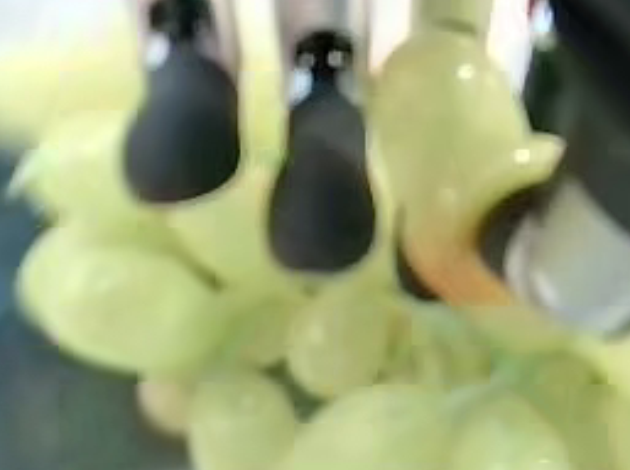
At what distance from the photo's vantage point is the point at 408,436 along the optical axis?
12.9cm

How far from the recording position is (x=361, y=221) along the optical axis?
118mm

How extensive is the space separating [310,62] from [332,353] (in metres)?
0.051

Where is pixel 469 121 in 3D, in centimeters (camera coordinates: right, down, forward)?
(2.6, -1.9, 12.5)

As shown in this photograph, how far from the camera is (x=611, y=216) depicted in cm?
7.6

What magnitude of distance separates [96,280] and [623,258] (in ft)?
0.314

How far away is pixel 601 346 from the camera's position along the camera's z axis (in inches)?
4.52

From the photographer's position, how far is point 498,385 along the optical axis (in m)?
0.134

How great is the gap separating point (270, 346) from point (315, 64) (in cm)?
5.3

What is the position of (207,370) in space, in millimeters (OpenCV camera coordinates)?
(-20, 26, 147)

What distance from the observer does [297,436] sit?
0.135 m

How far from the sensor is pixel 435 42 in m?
0.131

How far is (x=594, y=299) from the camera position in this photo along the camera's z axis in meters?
0.092

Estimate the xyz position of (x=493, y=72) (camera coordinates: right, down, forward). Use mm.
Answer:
(31, -28, 129)

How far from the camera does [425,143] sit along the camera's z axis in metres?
0.127

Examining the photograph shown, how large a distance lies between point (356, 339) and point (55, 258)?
58 mm

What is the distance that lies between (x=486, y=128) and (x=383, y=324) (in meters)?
0.040
